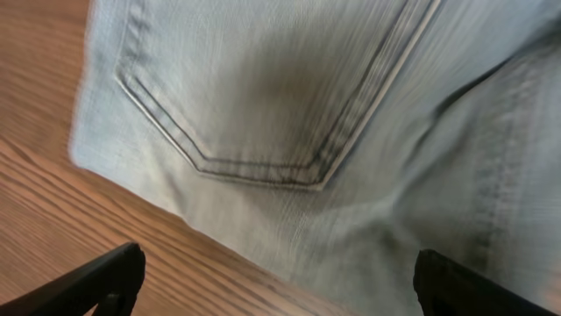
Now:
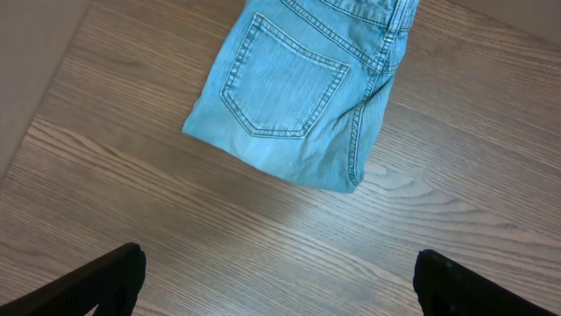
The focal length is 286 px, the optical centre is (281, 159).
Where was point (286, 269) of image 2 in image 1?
out of view
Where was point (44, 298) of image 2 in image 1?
on the gripper
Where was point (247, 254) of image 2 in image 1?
out of view
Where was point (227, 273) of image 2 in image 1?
out of view
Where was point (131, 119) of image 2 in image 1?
[44, 96]
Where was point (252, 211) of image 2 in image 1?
[256, 283]
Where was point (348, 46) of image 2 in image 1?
out of view
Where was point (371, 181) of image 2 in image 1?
out of view
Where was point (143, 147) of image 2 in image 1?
[64, 145]
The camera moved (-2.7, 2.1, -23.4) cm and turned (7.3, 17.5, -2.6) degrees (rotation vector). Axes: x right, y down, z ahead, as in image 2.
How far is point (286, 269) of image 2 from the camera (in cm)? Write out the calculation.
Same point in image 1: out of view, so can't triangulate
Depth ~ 37.0 cm
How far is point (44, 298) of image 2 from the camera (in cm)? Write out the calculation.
Same point in image 1: it moves with the camera, so can't triangulate
Depth ~ 5.9 cm
